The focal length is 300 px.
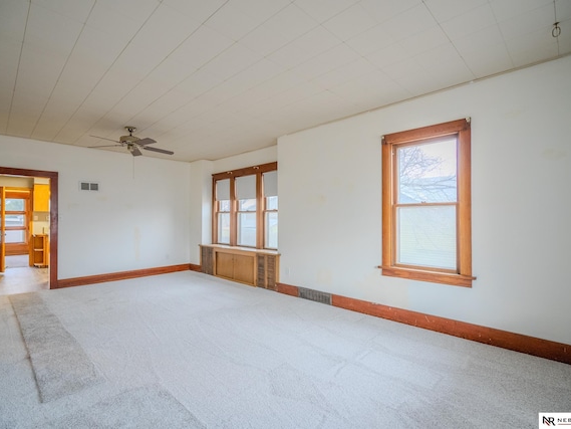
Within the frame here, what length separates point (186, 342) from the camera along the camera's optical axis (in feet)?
10.9

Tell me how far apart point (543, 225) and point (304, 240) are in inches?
123

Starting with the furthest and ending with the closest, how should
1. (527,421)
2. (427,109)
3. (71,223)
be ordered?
(71,223), (427,109), (527,421)

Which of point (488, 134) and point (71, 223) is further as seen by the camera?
point (71, 223)

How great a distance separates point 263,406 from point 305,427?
365 millimetres

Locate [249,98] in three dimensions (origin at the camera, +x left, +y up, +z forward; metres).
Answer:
(0.47, 1.50, 3.88)

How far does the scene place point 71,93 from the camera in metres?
3.62

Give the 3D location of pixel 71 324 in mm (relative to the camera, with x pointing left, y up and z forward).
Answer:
(2775, -1420, 3844)

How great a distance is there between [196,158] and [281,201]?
3.02 metres

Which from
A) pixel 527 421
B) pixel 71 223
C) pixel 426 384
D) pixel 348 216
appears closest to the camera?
pixel 527 421

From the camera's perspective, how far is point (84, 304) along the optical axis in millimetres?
4696

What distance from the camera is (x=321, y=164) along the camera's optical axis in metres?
4.92

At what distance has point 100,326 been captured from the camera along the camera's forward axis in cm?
377

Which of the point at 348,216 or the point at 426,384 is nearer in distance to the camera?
the point at 426,384

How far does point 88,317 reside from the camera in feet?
13.4

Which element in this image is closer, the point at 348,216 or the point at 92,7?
the point at 92,7

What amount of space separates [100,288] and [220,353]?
13.0ft

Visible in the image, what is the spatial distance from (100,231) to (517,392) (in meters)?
7.12

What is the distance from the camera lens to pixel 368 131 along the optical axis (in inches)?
171

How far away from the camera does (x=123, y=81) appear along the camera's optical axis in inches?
132

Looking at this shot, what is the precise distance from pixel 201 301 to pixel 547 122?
4.98 metres

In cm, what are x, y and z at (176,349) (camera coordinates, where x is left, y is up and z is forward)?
(115, -141, 313)

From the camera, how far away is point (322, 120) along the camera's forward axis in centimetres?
470
